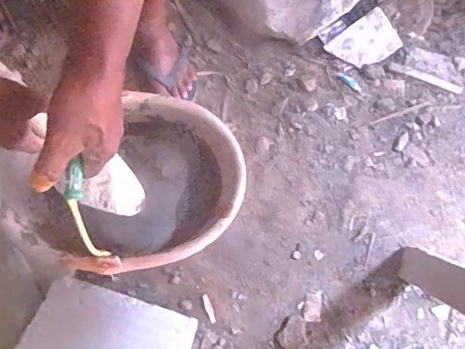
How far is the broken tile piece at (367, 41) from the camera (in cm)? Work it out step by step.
Endpoints: (329, 54), (385, 14)
True size ~ 14.6 cm
Size in the image = sqrt((385 - 329)**2 + (54 - 14)**2) = 69 px
Focal length ~ 470 px
Depth = focal length * true size / size in the image = 470 * 14.6 / 69 = 99.4 cm
